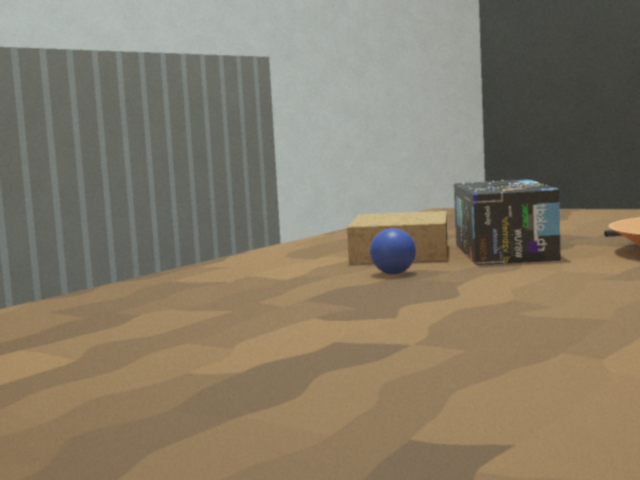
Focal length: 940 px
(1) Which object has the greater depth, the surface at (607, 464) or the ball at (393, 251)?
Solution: the ball at (393, 251)
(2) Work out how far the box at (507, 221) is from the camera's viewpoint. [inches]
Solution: 32.9 inches
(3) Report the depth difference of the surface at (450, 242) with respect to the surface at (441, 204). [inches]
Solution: -123.0 inches
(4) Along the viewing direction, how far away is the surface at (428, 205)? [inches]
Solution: 160.8 inches
